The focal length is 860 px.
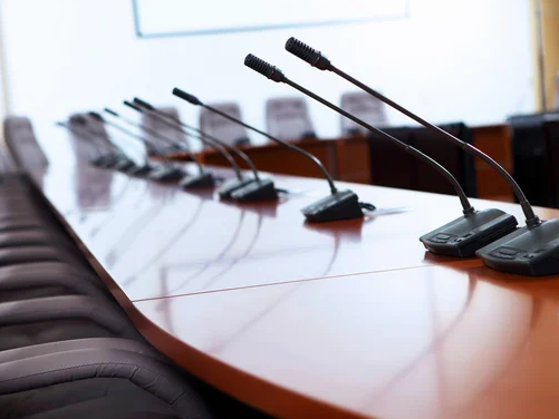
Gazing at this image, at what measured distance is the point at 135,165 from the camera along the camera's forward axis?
5971mm

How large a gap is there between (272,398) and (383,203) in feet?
5.35

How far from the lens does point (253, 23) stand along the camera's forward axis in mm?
10151

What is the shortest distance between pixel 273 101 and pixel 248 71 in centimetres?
74

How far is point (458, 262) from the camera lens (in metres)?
1.49

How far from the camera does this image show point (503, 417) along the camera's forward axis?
0.75m

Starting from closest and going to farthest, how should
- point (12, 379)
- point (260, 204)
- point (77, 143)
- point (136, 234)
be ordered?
point (12, 379) → point (136, 234) → point (260, 204) → point (77, 143)

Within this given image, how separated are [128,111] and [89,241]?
813cm

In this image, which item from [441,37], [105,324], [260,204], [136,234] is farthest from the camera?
[441,37]

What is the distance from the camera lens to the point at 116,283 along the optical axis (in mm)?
1611

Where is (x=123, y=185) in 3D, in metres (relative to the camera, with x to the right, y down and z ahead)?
(-0.83, -0.13, 4.56)

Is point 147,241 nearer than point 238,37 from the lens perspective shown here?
Yes

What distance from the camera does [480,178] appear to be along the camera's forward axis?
264 inches

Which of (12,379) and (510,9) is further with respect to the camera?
(510,9)

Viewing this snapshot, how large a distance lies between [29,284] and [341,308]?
4.32ft

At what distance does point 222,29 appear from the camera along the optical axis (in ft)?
33.0

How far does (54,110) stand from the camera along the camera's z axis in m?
9.79

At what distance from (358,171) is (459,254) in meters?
6.78

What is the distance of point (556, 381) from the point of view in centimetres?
83

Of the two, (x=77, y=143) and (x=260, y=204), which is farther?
(x=77, y=143)

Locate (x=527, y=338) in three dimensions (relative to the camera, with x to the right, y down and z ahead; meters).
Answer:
(0.28, 0.15, 0.99)

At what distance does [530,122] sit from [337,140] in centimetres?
443

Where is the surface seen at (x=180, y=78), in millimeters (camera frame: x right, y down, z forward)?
(-1163, -1535, 10011)
